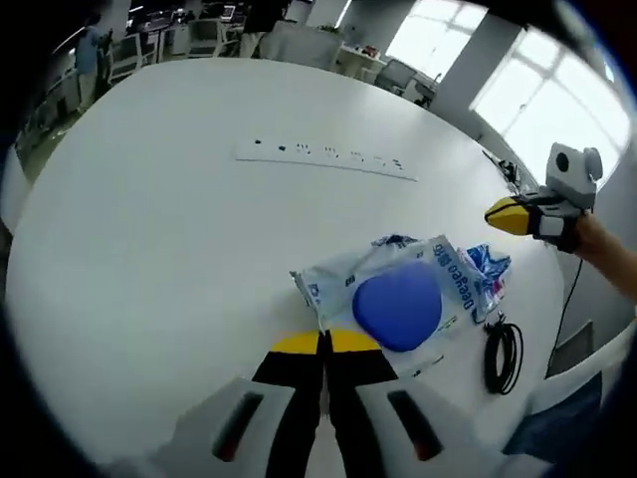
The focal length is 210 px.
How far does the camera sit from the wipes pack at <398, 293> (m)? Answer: The wipes pack at <398, 293> sits about 0.159m away.
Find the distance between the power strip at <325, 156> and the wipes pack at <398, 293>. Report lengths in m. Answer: About 0.201m, straight-line.
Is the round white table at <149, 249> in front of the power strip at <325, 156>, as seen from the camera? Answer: Yes
